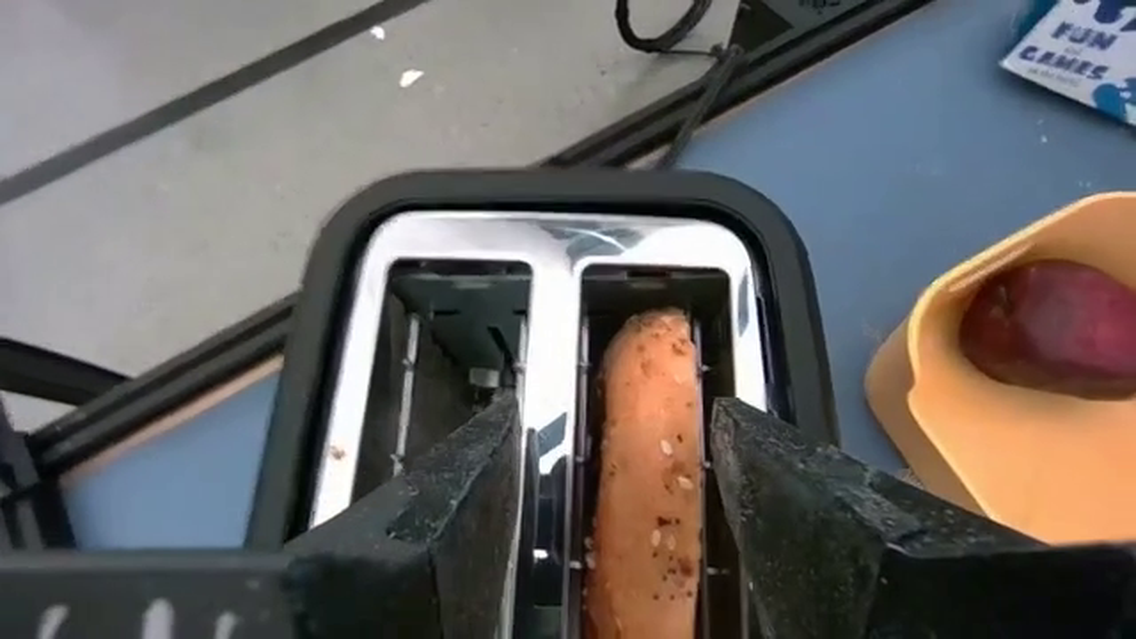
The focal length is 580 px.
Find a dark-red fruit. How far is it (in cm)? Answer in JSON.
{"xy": [1048, 331], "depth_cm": 24.7}
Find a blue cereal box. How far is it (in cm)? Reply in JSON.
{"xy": [1074, 52], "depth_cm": 31.6}
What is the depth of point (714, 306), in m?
0.131
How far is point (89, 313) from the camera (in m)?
1.215
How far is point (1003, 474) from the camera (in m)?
0.280
